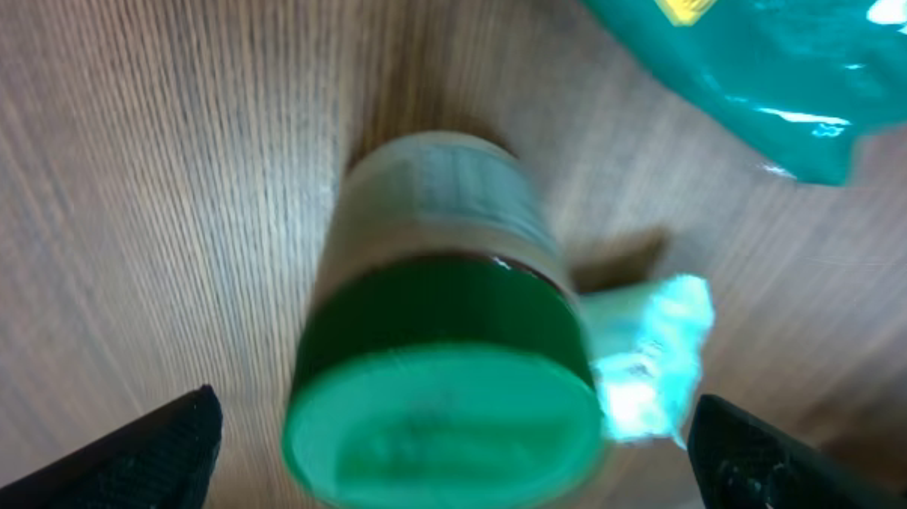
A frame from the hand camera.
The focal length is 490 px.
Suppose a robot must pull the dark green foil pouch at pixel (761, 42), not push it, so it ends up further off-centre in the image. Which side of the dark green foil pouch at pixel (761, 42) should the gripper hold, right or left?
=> right
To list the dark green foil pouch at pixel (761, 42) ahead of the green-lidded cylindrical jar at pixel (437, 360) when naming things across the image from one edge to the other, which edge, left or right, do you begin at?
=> right
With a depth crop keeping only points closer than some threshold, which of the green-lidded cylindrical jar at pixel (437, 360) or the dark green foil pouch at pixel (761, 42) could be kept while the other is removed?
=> the green-lidded cylindrical jar
